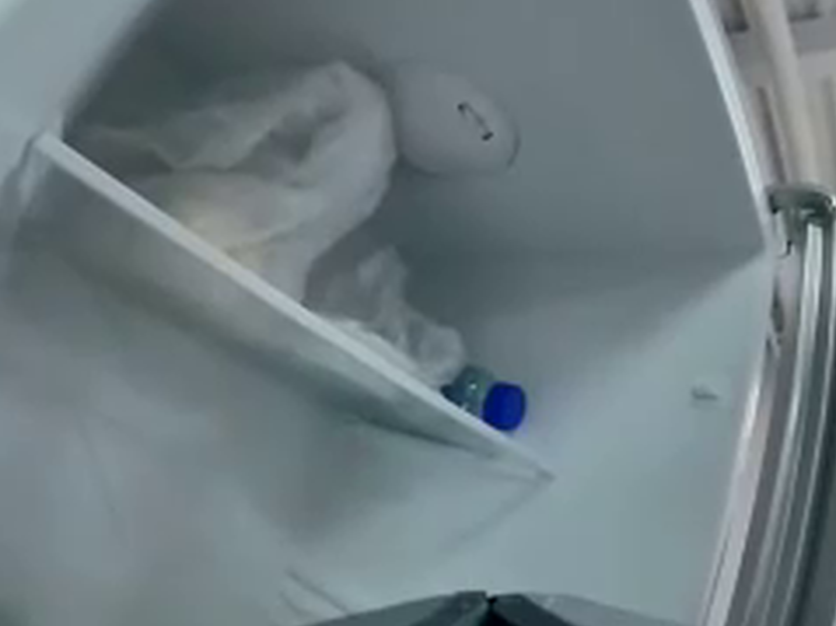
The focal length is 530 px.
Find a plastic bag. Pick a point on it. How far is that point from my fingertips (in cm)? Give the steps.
Where the fingertips would meet: at (526, 591), depth: about 11.0 cm
Plastic bag: at (365, 299), depth: about 39.1 cm
Forward = object depth - fingertip depth = 39.1 - 11.0 = 28.1 cm
Right of the fingertips: about -10.2 cm
Down from the fingertips: about -9.1 cm
Straight-line distance = sqrt(forward^2 + right^2 + down^2) = sqrt(28.1^2 + (-10.2)^2 + (-9.1)^2) = 31.2 cm
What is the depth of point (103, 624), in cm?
39.5
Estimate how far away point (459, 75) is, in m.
0.35
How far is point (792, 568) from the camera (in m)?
0.32
